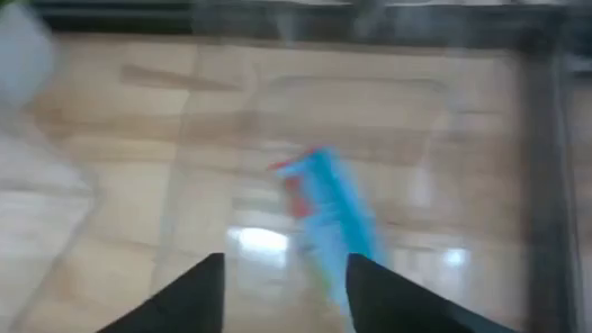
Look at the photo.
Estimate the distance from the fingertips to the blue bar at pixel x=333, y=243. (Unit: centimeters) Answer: about 10.1 centimeters
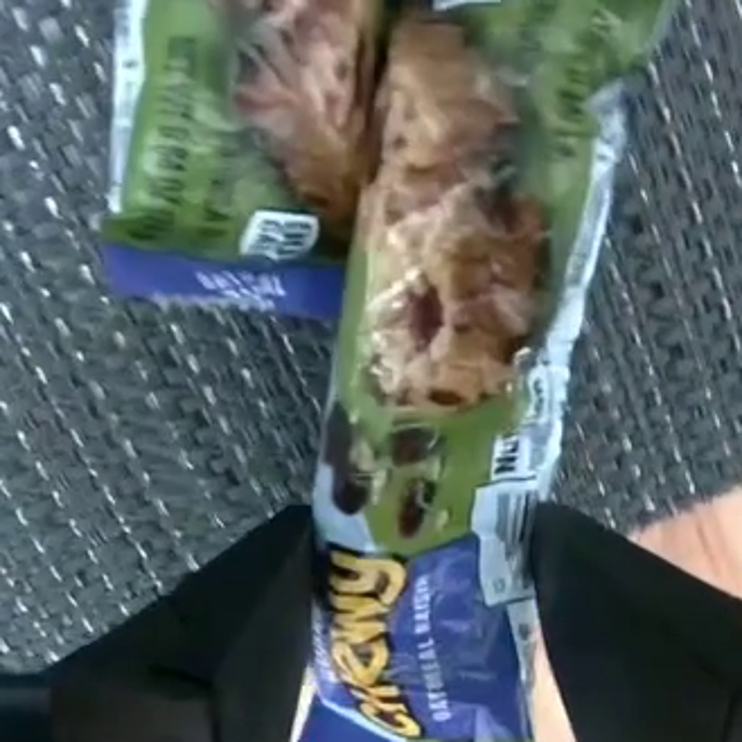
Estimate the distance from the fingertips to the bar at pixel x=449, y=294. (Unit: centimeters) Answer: about 3.9 centimeters
